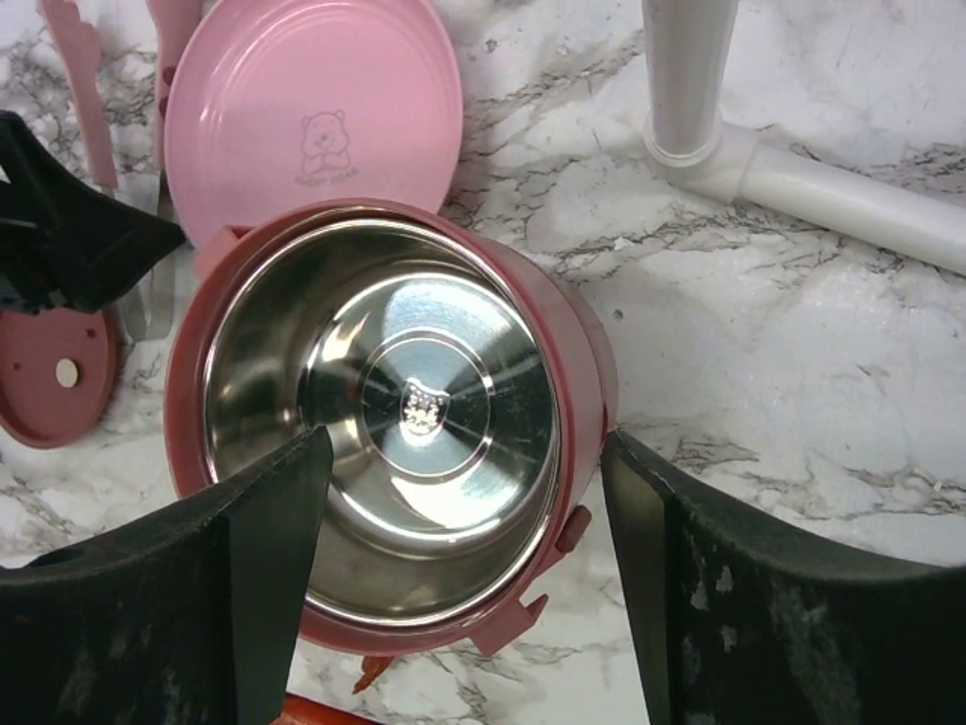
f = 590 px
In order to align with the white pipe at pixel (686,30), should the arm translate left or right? right
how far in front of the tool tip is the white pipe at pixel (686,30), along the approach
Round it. 0.09 m
